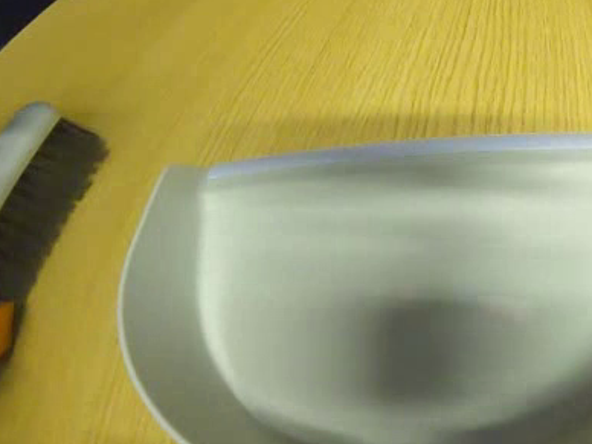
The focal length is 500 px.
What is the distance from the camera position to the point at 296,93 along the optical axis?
0.855 ft

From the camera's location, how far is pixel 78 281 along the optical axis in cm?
23.0

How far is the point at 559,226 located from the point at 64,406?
22.8 cm

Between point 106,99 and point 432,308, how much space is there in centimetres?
28.5

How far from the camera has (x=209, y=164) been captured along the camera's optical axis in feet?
0.809

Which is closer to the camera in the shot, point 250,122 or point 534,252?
point 534,252

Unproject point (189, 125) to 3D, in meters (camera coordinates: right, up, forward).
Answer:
(-0.062, 0.063, 0.272)

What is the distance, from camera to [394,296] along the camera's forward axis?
171mm

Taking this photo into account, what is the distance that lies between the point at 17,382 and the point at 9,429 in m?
0.028

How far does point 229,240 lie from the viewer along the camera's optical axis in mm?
203

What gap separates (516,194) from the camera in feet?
0.560

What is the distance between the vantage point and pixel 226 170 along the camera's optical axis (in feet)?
0.686

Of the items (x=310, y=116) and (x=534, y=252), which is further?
(x=310, y=116)

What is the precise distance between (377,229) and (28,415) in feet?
0.635

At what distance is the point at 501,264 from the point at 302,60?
0.187m

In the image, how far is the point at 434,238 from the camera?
17.6 centimetres

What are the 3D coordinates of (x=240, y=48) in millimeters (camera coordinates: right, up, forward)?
(-42, 132, 310)

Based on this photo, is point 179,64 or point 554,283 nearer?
point 554,283

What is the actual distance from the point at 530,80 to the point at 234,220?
16.4cm

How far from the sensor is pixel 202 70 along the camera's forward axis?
0.306m

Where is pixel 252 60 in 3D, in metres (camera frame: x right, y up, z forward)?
(-0.032, 0.116, 0.295)
